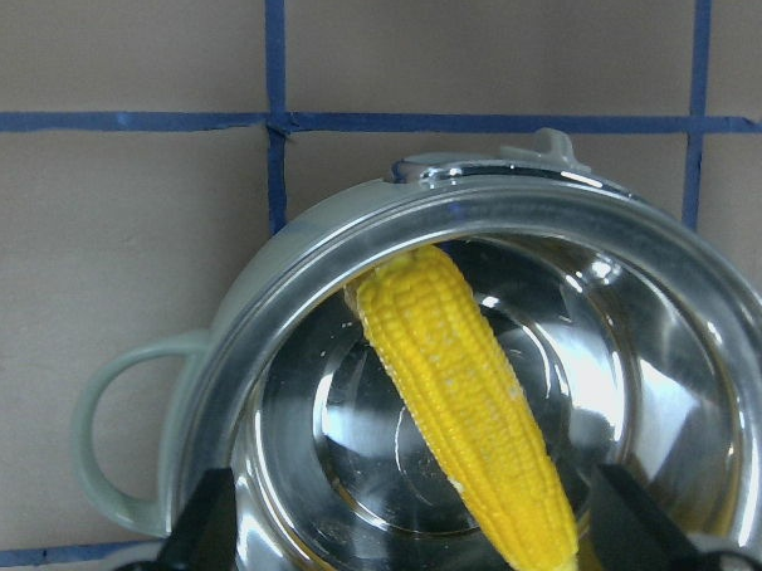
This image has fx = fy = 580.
**Question:** Determine if the corn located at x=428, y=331 is positioned left of the end effector.
Options: No | Yes
**Answer:** No

**Question:** Based on the wrist camera, what up or down move of the end effector aligns it with the corn?
Options: up: 2.5 cm | down: 2.5 cm
**Answer:** up: 2.5 cm

**Question:** What is the depth gap between the gripper fingertips and the corn, along the approach direction only?
Options: 3.7 cm | 8.0 cm | 1.7 cm
**Answer:** 8.0 cm

